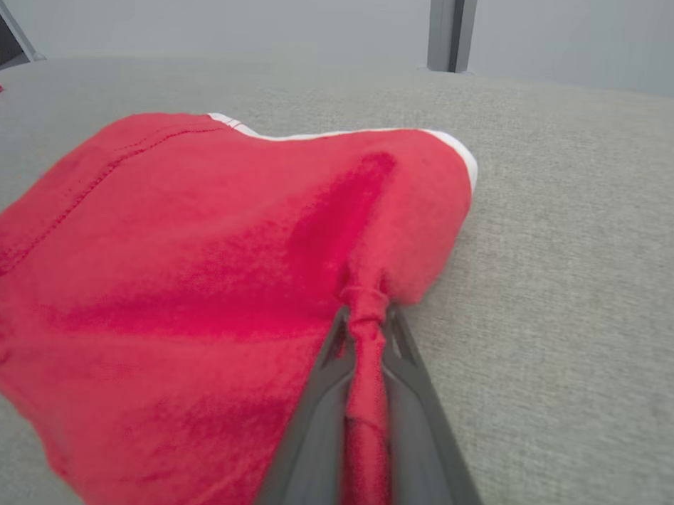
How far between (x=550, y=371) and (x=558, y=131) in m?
0.162

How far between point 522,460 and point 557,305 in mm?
59

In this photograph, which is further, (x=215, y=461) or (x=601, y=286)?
(x=601, y=286)

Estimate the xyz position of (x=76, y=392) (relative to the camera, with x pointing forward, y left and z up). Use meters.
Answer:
(0.117, 0.086, -0.047)

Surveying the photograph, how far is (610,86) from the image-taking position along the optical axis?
508mm

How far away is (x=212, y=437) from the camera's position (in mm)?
100

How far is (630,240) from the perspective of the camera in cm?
14.2

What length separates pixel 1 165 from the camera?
25.3 cm

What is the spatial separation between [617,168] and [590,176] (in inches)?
0.75

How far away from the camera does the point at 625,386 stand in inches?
4.06

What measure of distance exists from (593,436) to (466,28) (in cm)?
61.5

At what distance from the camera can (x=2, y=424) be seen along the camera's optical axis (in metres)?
0.129

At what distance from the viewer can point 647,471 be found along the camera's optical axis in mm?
87

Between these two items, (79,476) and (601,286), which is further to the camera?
(601,286)

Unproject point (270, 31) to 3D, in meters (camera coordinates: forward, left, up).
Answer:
(0.675, 0.120, 0.401)

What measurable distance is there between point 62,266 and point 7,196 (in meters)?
0.125

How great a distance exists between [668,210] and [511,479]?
5.82 inches

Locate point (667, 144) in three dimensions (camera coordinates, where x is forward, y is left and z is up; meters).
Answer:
(0.191, -0.192, 0.064)

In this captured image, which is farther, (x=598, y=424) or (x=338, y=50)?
(x=338, y=50)

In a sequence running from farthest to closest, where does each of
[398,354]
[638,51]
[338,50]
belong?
[338,50]
[638,51]
[398,354]

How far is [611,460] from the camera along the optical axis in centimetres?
9.1

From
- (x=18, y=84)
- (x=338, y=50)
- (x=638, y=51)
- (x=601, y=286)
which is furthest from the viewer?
(x=338, y=50)

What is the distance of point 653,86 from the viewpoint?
48.5 centimetres
